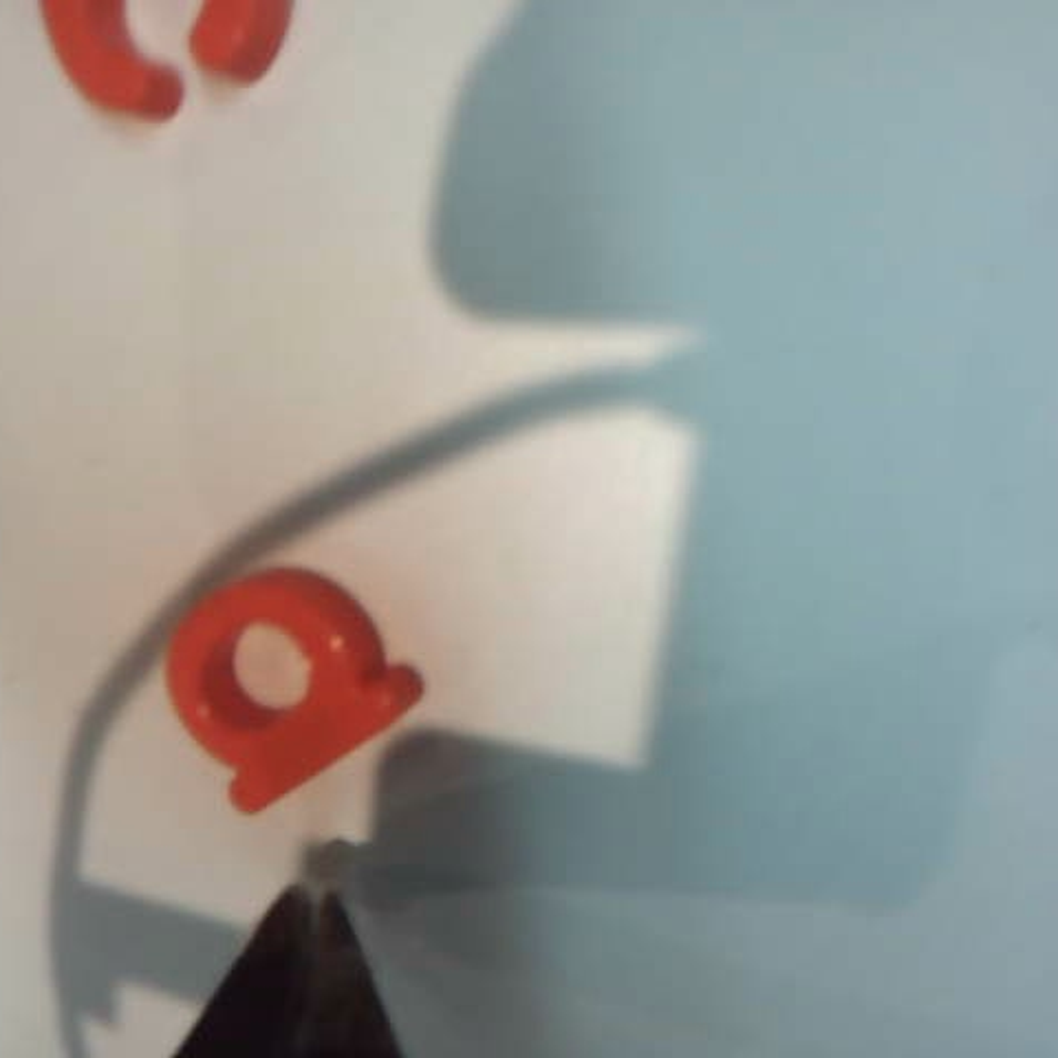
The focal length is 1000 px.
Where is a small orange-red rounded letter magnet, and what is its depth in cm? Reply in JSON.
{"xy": [358, 695], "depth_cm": 9.8}
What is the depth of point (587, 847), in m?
0.095
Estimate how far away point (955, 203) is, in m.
0.072
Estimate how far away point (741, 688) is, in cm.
8.6
